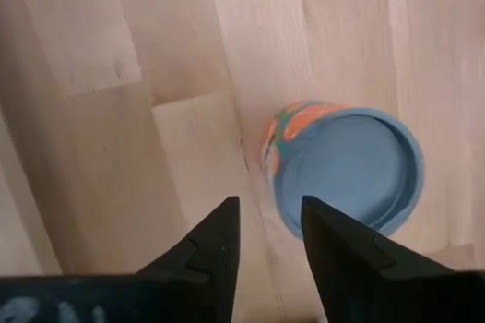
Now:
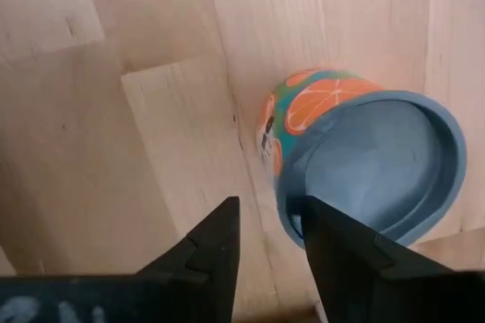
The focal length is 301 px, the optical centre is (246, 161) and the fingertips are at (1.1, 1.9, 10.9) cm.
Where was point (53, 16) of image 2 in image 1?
[105, 62]
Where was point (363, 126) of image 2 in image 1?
[339, 139]
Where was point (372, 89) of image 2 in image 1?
[346, 107]
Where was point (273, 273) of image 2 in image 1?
[278, 286]
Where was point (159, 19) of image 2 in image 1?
[184, 64]
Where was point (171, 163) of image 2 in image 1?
[188, 179]
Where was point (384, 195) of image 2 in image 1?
[363, 200]
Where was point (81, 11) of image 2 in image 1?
[126, 58]
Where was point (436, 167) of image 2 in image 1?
[402, 176]
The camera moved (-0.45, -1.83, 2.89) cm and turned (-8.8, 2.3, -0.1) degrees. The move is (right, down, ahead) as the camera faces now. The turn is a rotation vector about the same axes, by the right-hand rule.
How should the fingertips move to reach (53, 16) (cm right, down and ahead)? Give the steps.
Match in image 1: (105, 62)
Lens distortion: small
Without the rotation = (105, 62) rotated by (8.8, -2.3, 0.1) degrees = (80, 5)
Disparity in x = 80 - 53 = 27 px
Pixels from centre = 80 - 246 = -166 px
Depth = (focal length * move right - pixels from centre * move ahead) / disparity = (301 * (-0.45) - (-166) * 2.89) / 27 = (-135.45 - (-479.74)) / 27 = 344.29 / 27 = 12.8 cm
Right of the camera ~ -8.4 cm
Down from the camera ~ -6.3 cm
Offset = (right, down, depth) - fingertips = (-8.4, -6.3, 12.8) - (1.1, 1.9, 10.9) = (-9.5, -8.2, 1.9) cm
Is that point where the fingertips would close? no
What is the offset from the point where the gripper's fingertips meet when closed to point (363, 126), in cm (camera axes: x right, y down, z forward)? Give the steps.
Match in image 1: (339, 139)
Lens distortion: small
Without the rotation = (339, 139) rotated by (8.8, -2.3, 0.1) degrees = (328, 92)
Disparity in x = 328 - 363 = -35 px
Pixels from centre = 328 - 246 = 82 px
Depth = (focal length * move right - pixels from centre * move ahead) / disparity = (301 * (-0.45) - 82 * 2.89) / (-35) = (-135.45 - 236.98) / (-35) = -372.43 / (-35) = 10.6 cm
Right of the camera = (x - centre x) * depth / focal length = (363 - 246) * 10.6 / 301 = 4.1 cm
Down from the camera = (y - centre y) * depth / focal length = (126 - 161) * 10.6 / 301 = -1.2 cm
Offset = (right, down, depth) - fingertips = (4.1, -1.2, 10.6) - (1.1, 1.9, 10.9) = (3.0, -3.1, -0.3) cm
Is that point where the fingertips would close? no
